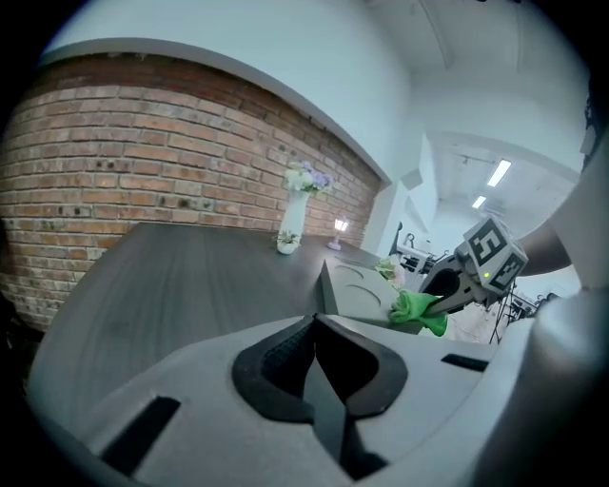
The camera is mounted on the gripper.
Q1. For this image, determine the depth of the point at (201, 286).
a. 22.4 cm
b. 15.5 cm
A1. a

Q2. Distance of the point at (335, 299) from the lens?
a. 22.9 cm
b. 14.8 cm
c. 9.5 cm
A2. a

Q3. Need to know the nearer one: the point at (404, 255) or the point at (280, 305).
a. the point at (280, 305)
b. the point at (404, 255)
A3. a

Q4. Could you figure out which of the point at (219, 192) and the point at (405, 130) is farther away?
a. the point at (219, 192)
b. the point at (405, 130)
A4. b

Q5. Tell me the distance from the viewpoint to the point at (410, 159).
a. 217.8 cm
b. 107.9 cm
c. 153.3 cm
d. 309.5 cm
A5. b

